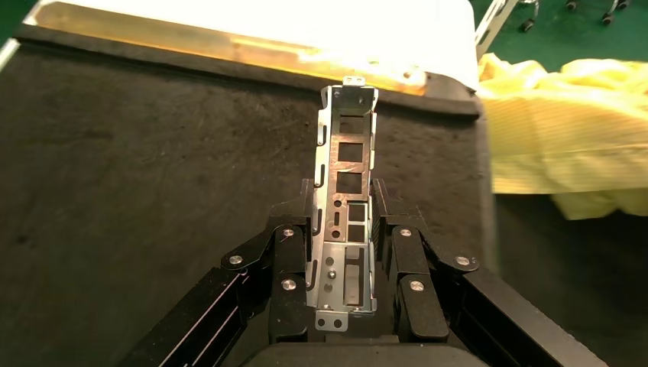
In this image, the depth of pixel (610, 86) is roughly 16.5 in.
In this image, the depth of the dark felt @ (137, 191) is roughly 11.2 in.
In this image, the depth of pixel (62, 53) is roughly 13.4 in.
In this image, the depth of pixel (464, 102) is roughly 14.2 in.
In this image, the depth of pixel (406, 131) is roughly 13.5 in.
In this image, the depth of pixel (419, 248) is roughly 4.0 in.
